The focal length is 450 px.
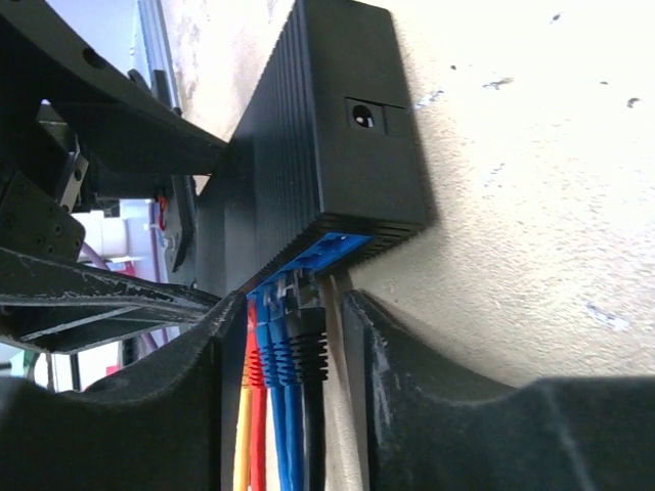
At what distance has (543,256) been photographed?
0.091 m

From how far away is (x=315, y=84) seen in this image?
112 millimetres

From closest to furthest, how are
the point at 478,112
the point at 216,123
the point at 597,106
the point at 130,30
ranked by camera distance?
the point at 597,106
the point at 478,112
the point at 216,123
the point at 130,30

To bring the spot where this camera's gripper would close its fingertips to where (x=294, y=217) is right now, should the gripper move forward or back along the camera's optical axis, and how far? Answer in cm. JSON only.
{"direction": "back", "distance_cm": 3.2}

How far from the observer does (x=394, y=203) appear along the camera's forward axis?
4.35 inches

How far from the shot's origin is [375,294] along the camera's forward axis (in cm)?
14.2

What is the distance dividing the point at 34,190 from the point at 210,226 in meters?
0.073

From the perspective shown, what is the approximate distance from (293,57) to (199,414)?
0.095 m

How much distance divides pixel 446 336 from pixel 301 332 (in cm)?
4.6

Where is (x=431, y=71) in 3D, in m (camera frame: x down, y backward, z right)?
(-0.045, -0.116, 0.026)

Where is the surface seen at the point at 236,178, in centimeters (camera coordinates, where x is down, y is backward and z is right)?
(-2.6, -16.8, -3.5)

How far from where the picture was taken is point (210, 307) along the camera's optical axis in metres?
0.170

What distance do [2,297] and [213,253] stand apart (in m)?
0.083

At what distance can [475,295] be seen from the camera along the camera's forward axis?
0.107 meters

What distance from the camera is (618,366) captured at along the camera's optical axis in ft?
0.262

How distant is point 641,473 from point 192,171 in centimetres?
20.3

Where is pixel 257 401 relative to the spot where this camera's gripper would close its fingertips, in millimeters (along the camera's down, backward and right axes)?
(33, -25, -17)

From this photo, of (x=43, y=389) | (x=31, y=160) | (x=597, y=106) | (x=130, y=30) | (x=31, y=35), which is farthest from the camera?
(x=130, y=30)

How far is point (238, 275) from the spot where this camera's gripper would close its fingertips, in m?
0.030

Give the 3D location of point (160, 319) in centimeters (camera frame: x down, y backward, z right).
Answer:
(3.1, -17.9, -6.9)

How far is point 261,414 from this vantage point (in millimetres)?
173

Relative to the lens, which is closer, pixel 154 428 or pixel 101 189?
pixel 154 428

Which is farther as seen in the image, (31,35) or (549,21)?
(31,35)

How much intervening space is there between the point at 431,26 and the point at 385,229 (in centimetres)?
5.3

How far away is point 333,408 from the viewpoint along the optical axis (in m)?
0.168

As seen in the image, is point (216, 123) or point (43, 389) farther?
point (216, 123)

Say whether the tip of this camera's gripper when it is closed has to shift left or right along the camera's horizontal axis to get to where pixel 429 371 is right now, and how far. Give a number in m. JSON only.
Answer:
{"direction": "right", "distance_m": 0.029}
